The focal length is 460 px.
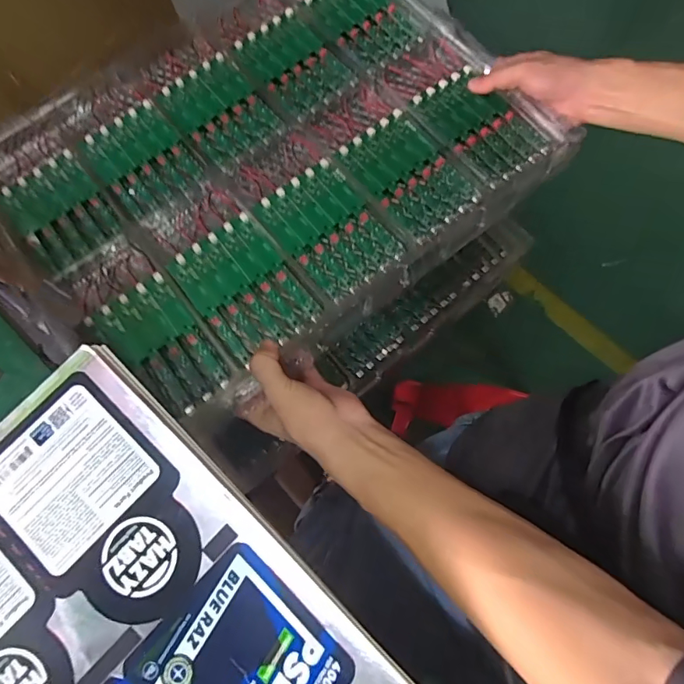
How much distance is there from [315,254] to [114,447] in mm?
258

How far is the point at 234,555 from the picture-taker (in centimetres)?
27.0

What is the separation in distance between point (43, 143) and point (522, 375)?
3.127 ft

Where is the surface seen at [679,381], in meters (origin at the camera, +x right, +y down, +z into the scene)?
(0.251, 0.028, 0.346)

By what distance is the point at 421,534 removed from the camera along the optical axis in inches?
12.23

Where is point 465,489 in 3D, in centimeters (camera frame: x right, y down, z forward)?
(8.7, 10.3, 32.9)

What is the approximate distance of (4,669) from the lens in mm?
258

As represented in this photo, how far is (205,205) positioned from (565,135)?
0.392m

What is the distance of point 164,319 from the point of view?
1.426 ft

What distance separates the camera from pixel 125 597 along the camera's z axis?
26.5cm

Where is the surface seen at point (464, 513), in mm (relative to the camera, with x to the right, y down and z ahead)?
(81, 113, 311)

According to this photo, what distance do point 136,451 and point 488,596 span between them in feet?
0.747

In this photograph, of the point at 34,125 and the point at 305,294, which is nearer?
the point at 305,294

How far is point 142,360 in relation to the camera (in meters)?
0.422

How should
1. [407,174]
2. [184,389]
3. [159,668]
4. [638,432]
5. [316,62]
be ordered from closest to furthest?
[159,668] → [638,432] → [184,389] → [407,174] → [316,62]

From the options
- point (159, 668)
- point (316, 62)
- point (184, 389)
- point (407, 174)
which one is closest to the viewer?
point (159, 668)

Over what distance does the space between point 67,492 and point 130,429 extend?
0.050 meters

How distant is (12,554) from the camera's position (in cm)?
26.8

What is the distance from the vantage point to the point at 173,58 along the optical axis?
1.747ft

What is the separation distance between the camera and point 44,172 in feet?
1.635

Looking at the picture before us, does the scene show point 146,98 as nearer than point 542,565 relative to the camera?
No

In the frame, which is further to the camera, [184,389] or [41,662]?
[184,389]

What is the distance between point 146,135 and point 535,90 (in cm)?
42.8
